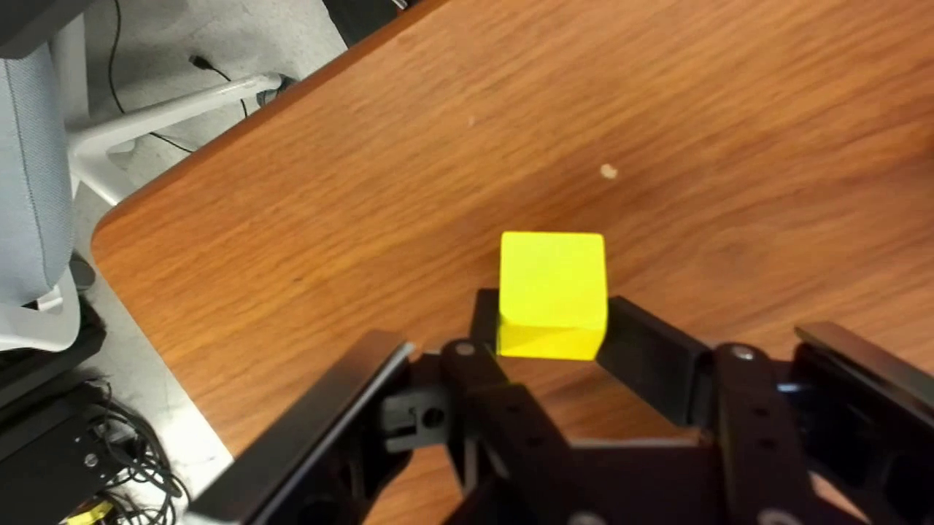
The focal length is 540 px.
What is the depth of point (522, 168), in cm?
17.7
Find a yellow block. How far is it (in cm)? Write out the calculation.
Pixel: (553, 278)
Edge pixels: (551, 359), (555, 232)
Size in the image = √((555 − 551)² + (359 − 232)²) = 127 px
Physical size ≈ 3.7 cm
Depth = focal length × physical size / size in the image = 540 × 3.7 / 127 = 15.7 cm
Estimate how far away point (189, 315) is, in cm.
20.9
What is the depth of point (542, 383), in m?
0.20
